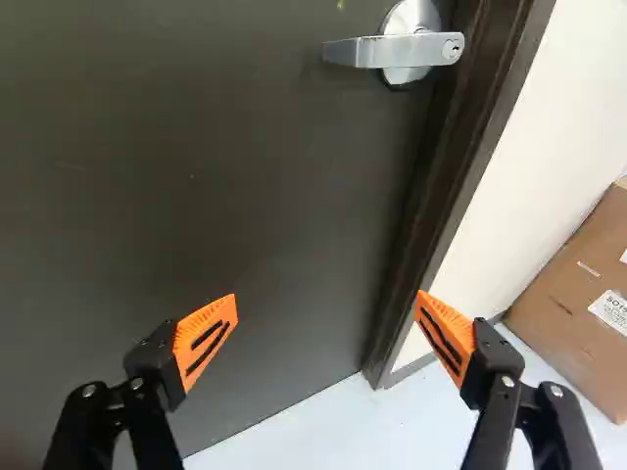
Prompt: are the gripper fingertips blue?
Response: No, they're orange.

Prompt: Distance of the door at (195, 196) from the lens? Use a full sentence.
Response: Measured from the camera, the door at (195, 196) is 27.7 cm away.

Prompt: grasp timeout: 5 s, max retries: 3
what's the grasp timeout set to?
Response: The grasp timeout is 5 s.

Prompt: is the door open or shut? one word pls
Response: Shut

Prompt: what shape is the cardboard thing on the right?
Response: It's boxy, with flat sides and straight edges.

